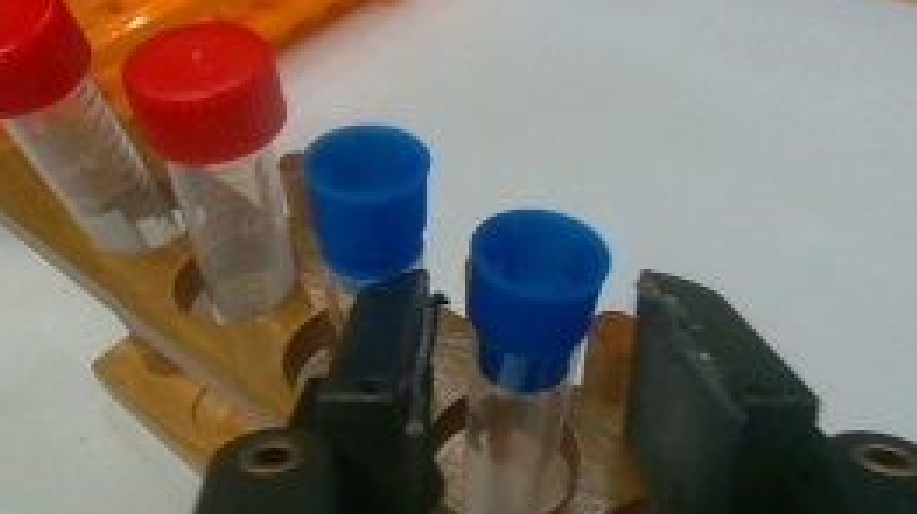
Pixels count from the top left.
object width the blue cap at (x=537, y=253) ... 13 mm
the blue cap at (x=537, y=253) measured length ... 19 mm
